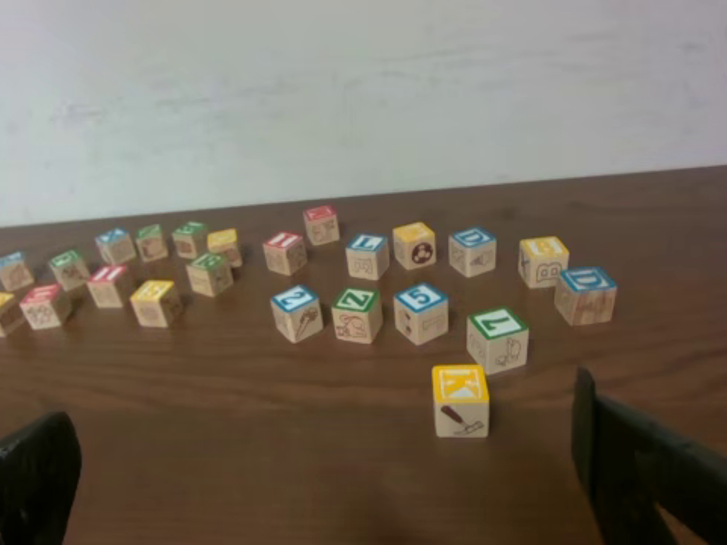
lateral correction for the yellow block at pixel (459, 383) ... right
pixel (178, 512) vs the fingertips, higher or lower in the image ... lower
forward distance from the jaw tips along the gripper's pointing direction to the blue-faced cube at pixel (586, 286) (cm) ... 24.2
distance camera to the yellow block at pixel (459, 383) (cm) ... 29.0
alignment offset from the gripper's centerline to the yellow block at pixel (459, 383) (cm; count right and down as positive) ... (8.4, 11.0)
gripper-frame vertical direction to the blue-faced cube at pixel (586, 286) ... down
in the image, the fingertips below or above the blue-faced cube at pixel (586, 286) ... below
